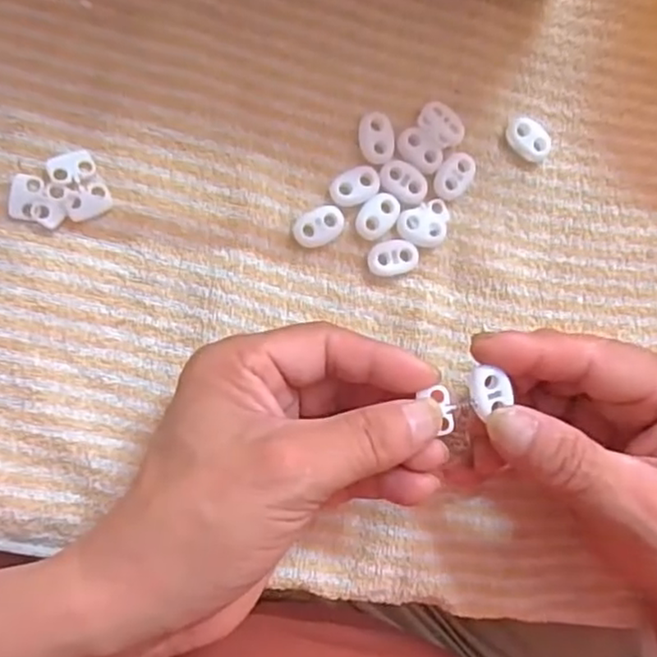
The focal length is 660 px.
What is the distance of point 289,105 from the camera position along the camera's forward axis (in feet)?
0.940

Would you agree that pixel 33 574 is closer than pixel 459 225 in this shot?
Yes

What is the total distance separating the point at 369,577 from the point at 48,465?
0.462 feet

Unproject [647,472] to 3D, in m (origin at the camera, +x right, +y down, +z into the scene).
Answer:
(0.110, 0.050, 0.228)

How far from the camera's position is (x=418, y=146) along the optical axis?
290 millimetres

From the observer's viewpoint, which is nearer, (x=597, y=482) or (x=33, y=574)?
(x=33, y=574)

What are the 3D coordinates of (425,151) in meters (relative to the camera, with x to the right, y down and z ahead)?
(0.043, -0.078, 0.291)

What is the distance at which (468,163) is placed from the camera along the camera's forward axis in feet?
0.962

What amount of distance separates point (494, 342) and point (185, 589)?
134mm

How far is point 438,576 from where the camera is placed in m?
0.284

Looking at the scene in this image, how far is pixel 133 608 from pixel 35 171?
0.573 feet

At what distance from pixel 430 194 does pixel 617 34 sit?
0.122 meters

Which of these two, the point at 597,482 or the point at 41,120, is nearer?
the point at 597,482

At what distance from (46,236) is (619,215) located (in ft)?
0.842

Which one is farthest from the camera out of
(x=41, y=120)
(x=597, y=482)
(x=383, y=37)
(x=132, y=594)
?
(x=383, y=37)

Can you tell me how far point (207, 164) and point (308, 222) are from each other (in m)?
0.049

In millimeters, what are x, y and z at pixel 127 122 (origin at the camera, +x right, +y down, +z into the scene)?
(-84, -86, 275)

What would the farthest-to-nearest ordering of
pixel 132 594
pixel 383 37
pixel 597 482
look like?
1. pixel 383 37
2. pixel 597 482
3. pixel 132 594

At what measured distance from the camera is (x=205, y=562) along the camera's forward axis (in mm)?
194

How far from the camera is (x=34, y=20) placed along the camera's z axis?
0.878ft

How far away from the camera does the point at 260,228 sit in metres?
0.280

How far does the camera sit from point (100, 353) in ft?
0.884

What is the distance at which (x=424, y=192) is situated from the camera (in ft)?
0.951
